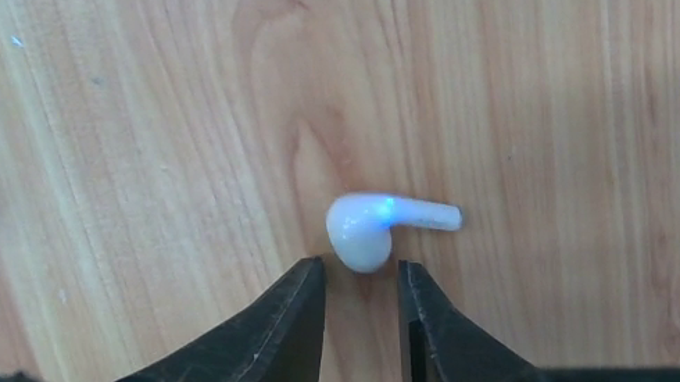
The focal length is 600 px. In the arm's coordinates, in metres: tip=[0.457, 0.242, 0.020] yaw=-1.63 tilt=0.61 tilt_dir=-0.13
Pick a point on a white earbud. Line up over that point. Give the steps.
White earbud: at (362, 213)
Going straight down, the gripper lands at: (360, 276)
Offset right in the image: about 0.002 m
Offset up in the image: about 0.018 m
Image right, in the arm's axes = (cos(yaw), sin(yaw)) = (cos(-1.63), sin(-1.63)) = (-0.059, -0.998)
Image up, in the arm's axes = (-sin(yaw), cos(yaw)) = (0.998, -0.059)
Move = offset right * image right + offset up * image up = 0.002 * (-0.059, -0.998) + 0.018 * (0.998, -0.059) = (0.018, -0.003) m
New position = tip + move = (0.457, 0.242) + (0.018, -0.003) = (0.475, 0.239) m
Length of the move = sqrt(0.018^2 + (-0.003)^2) = 0.018 m
Already lined up (within 0.02 m)? 0.018 < 0.02, so yes
